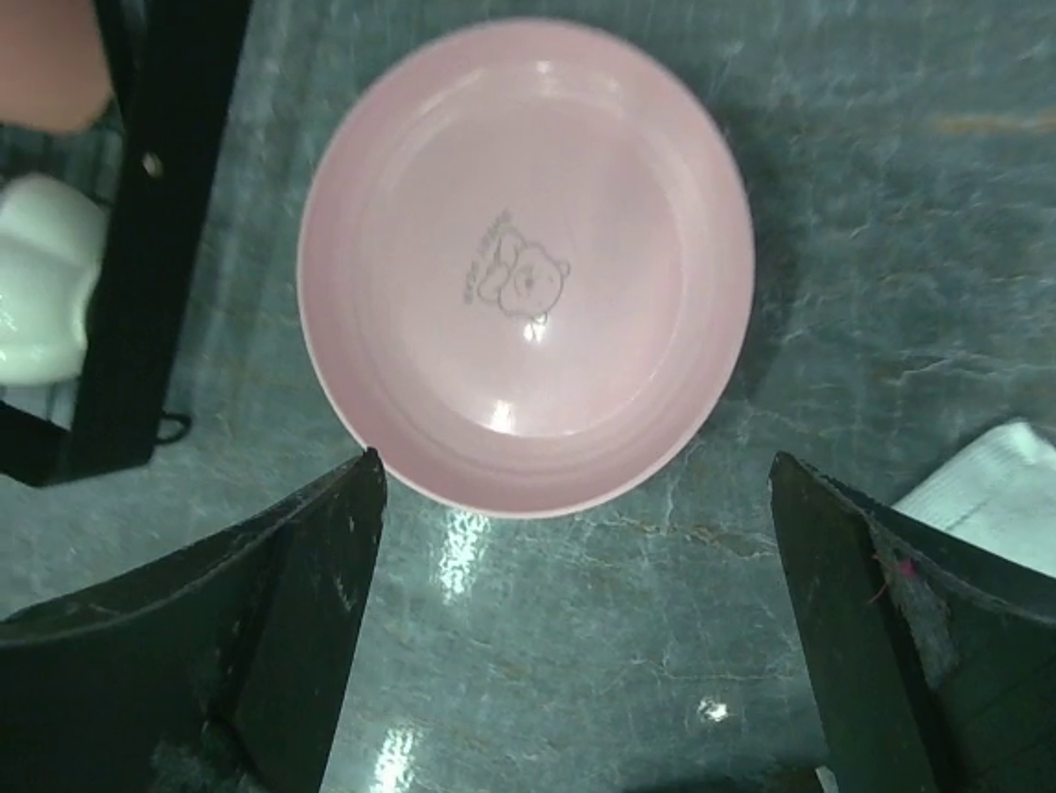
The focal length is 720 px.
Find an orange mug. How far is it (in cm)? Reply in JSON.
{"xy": [56, 80], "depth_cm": 32.7}
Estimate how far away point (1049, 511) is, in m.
0.255
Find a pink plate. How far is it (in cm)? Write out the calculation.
Location: (526, 242)
Opposite edges: (526, 21), (526, 517)
Apparent size = 517 - 21 = 496 px
Physical size ≈ 19.7 cm
Distance from the camera = focal length × physical size / apparent size = 720 × 19.7 / 496 = 28.6 cm
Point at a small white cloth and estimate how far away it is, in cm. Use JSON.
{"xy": [1014, 498], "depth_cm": 25.8}
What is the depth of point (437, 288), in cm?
32.5
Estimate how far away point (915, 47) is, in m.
0.266
